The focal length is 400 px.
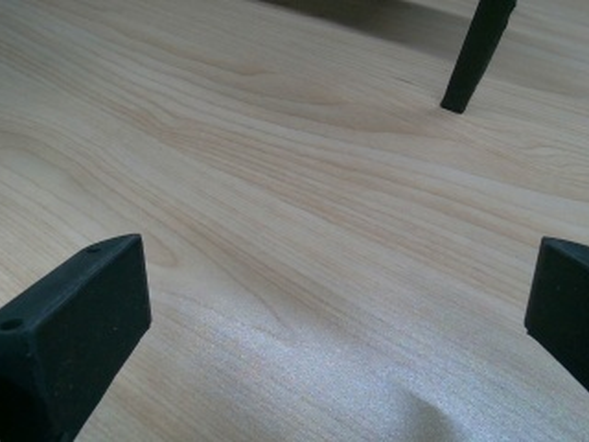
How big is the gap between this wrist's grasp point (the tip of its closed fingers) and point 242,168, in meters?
0.043

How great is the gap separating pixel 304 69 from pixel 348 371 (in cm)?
13.7

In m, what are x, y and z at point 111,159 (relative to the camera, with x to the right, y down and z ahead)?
(-0.060, -0.020, 0.132)

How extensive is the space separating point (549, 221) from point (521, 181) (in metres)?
0.019

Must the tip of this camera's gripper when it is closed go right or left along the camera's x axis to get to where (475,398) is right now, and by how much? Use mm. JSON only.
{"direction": "right", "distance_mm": 30}

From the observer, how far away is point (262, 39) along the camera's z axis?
19.7cm

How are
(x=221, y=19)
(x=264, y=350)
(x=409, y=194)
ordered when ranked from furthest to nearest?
(x=221, y=19), (x=409, y=194), (x=264, y=350)

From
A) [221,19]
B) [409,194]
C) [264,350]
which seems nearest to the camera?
[264,350]

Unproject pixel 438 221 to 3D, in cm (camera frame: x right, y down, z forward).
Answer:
(4.6, 0.0, 12.5)

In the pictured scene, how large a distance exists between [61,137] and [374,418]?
0.130 m

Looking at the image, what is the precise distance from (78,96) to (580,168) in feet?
0.637

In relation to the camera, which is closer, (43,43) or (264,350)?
(264,350)

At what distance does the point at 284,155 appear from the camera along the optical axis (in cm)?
14.0

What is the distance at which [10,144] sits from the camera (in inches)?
5.21

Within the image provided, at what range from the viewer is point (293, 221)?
12.0cm

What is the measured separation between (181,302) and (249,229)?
0.095ft

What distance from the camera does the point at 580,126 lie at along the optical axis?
17.1cm

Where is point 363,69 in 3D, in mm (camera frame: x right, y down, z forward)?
(32, -71, 186)

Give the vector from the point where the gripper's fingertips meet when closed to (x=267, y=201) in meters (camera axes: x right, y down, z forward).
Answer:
(-0.019, -0.012, 0.013)

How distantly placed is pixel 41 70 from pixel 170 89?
0.053 meters

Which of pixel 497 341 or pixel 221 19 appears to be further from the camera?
pixel 221 19

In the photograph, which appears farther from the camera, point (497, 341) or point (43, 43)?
point (43, 43)

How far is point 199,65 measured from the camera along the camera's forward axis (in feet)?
0.578

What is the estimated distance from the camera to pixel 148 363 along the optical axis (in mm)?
89

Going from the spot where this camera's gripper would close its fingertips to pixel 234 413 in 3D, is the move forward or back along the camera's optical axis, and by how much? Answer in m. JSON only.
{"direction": "back", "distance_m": 0.029}

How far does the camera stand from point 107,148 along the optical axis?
0.135 metres

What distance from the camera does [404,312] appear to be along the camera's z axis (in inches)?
4.04
